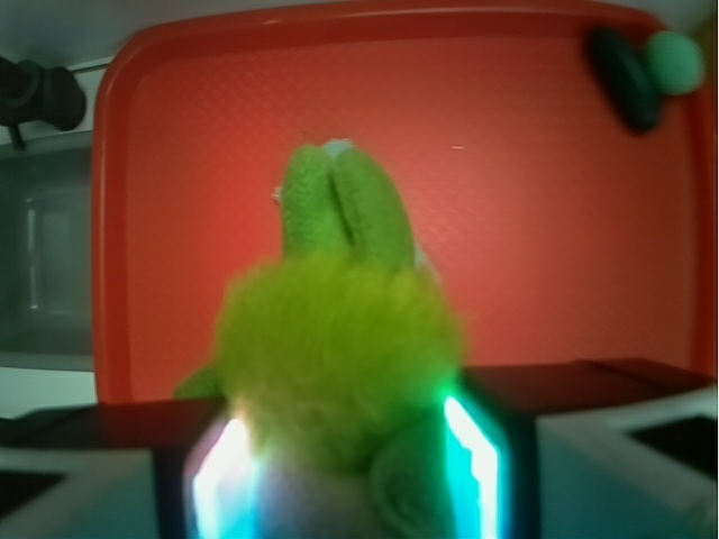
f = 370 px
* **viewer distance to point (x=638, y=135):** 21.9 cm
* **range to point (x=611, y=134):** 22.1 cm
* **point (x=549, y=69) depth (from camera):** 22.4 cm
* **sensor-to-point (x=62, y=19) distance:** 21.7 cm
* **point (x=440, y=172) depth value:** 23.2 cm
* **viewer distance to point (x=149, y=203):** 25.1 cm
* **point (x=47, y=148) depth from viewpoint:** 25.8 cm
